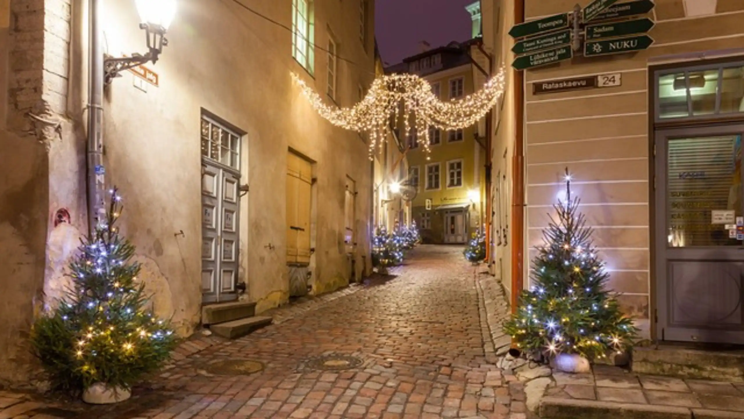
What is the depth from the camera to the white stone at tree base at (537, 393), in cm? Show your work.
Edge pixels: (547, 377), (528, 409)
True size across the line of sight ≈ 33.1 cm
Apparent size = √((547 - 528)² + (409 - 377)²) = 37 px
Focal length ≈ 540 px
Distance from the camera = focal length · true size / apparent size = 540 · 33.1 / 37 = 483.1 cm
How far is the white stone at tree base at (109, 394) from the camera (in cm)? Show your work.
Edge pixels: (82, 393), (131, 393)
True size across the line of sight ≈ 39.5 cm
Apparent size = 131 - 82 = 49 px
Distance from the camera = focal length · true size / apparent size = 540 · 39.5 / 49 = 435.3 cm
